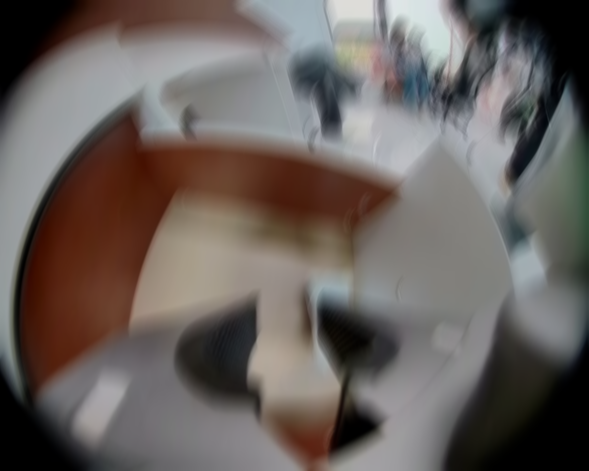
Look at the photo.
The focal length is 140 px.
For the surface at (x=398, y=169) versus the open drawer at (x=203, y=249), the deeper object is the surface at (x=398, y=169).
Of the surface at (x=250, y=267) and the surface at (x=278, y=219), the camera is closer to the surface at (x=250, y=267).
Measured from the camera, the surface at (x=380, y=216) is 141 millimetres away.
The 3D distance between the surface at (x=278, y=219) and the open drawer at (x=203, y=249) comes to 99 millimetres.
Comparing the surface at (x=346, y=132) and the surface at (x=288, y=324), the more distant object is the surface at (x=346, y=132).
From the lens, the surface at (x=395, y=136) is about 1132 millimetres away.
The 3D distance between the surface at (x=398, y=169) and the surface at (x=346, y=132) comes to 567 millimetres.
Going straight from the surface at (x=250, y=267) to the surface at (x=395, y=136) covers 1887 millimetres.
